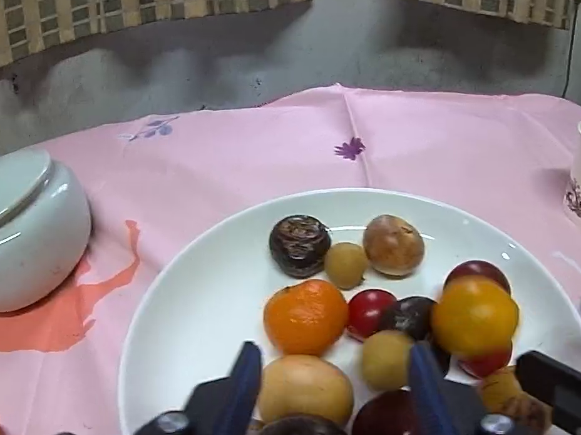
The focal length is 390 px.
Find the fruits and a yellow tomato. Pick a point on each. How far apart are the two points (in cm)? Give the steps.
Fruits: pixel (396, 330), depth ≈ 18.2 cm
Yellow tomato: pixel (474, 317), depth ≈ 16.0 cm
Difference in the image plane ≈ 3.3 cm
Depth difference = 18.2 - 16.0 = 2.2 cm
Straight-line distance = √(difference in the image plane² + depth difference²) = √(3.3² + 2.2²) = 4.0 cm
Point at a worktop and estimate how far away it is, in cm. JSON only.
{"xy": [459, 137], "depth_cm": 38.6}
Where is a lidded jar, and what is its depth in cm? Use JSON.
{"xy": [16, 230], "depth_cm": 19.5}
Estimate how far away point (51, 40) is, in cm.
59.5
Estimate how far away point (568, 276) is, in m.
0.257
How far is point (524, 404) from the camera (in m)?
0.149
